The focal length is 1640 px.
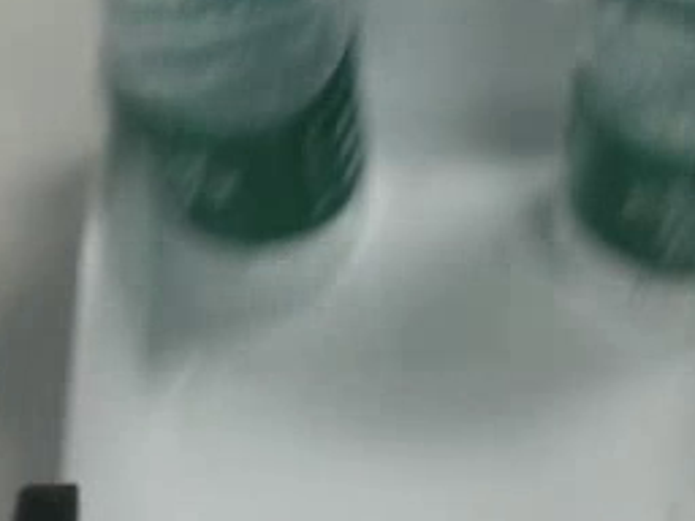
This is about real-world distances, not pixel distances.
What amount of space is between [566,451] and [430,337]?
0.049 m

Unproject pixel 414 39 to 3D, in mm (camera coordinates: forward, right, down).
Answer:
(477, 19, -64)

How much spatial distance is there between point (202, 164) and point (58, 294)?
0.093 m

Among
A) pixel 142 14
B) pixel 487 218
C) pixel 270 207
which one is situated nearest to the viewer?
pixel 142 14

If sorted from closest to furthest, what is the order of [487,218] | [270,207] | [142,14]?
[142,14]
[270,207]
[487,218]

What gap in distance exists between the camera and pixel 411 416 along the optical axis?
1.503 feet

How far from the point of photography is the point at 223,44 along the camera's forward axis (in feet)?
1.224

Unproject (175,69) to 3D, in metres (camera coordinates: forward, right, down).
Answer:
(0.381, -0.040, -0.045)

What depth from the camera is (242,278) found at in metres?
0.465

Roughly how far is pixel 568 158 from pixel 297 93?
0.263ft

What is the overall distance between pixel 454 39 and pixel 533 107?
3.4 cm

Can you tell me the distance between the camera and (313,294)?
474 mm

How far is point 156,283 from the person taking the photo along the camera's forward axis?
455 mm

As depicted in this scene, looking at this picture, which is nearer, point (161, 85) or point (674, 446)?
point (161, 85)

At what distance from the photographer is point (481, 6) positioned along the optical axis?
0.466 meters

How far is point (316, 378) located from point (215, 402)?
29mm

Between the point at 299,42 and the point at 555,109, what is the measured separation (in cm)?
13.2

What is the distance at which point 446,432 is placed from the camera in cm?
45.5

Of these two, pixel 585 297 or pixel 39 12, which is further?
pixel 39 12

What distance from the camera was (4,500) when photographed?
45.8 cm

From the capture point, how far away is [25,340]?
0.479 metres

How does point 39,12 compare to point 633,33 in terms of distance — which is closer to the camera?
point 633,33

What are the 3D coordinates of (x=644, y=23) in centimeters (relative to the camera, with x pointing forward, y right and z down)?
(36.7, 6.4, -5.2)
